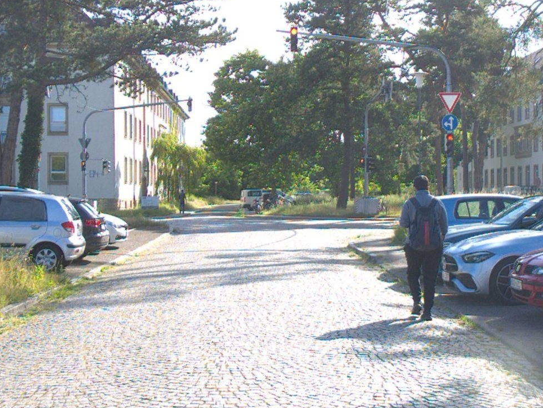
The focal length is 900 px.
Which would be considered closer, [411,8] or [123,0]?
[123,0]

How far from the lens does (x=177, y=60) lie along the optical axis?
123ft

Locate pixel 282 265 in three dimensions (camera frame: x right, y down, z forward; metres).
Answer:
(0.24, 1.23, 19.06)

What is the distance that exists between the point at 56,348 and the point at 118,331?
34.9 inches

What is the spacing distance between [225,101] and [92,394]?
7157cm

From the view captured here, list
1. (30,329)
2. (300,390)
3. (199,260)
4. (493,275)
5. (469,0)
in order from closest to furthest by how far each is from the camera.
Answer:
1. (300,390)
2. (30,329)
3. (493,275)
4. (199,260)
5. (469,0)

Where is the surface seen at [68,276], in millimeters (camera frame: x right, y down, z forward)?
(-3886, 1313, 17257)

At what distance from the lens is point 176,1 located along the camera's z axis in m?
38.9

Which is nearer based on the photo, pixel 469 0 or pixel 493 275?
pixel 493 275

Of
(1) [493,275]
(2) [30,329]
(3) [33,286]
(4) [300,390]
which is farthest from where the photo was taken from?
(3) [33,286]

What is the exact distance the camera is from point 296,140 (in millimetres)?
60266

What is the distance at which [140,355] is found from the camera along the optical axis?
27.9 feet

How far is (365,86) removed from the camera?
185 feet

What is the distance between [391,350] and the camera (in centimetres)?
881

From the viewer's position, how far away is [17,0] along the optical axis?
3405 centimetres

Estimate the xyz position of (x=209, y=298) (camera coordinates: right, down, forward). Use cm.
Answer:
(-90, 130, 1313)

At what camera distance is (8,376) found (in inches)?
307

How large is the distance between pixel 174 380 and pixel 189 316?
3.89m

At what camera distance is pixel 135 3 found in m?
39.0

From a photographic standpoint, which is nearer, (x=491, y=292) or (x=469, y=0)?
(x=491, y=292)

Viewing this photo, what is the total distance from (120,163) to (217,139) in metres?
9.29

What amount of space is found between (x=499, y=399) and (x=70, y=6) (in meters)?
34.0

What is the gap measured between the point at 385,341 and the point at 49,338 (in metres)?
3.63
